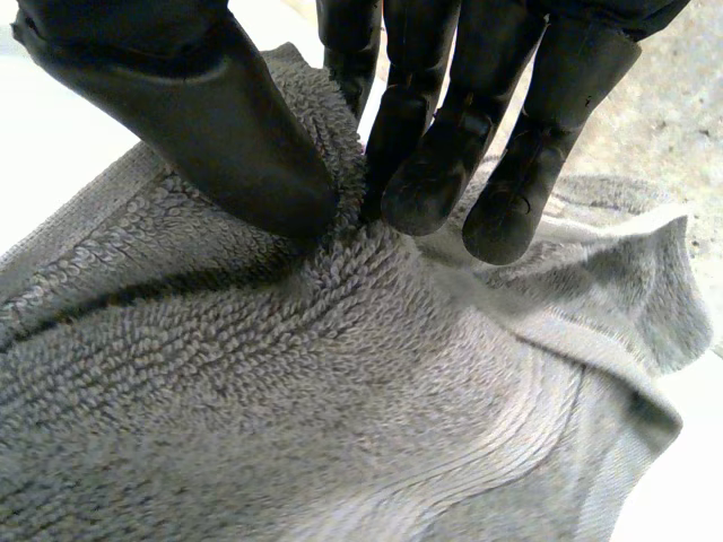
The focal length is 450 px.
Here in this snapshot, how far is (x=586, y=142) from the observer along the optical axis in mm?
529

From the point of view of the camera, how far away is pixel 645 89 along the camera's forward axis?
485 millimetres

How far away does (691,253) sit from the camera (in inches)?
19.35

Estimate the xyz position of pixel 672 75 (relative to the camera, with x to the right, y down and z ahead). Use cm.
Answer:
(33.6, -20.5, 47.0)

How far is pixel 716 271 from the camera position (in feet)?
1.576

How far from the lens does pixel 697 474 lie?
269 mm

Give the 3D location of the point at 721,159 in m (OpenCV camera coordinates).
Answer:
(0.380, -0.112, 0.460)

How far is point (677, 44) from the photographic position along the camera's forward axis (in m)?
0.462

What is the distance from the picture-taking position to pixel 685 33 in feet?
1.499

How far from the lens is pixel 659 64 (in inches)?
18.68

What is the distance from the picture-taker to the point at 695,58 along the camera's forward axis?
1.498 ft
